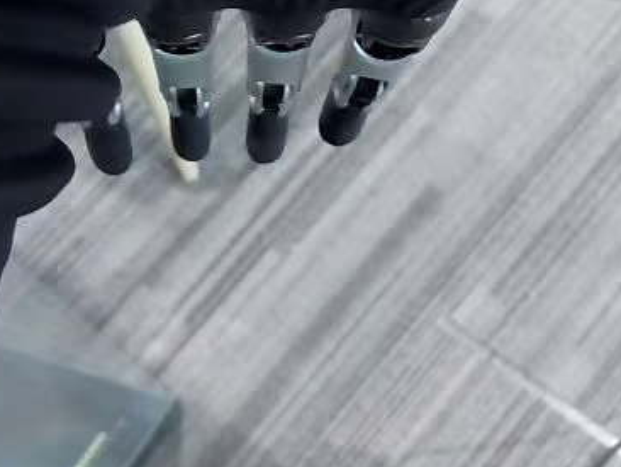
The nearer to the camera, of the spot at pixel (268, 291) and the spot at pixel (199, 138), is the spot at pixel (199, 138).
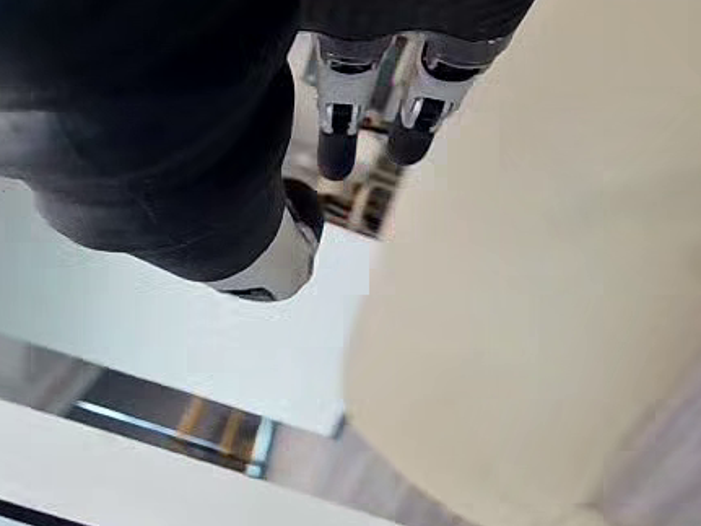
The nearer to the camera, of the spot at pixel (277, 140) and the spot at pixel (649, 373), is the spot at pixel (277, 140).
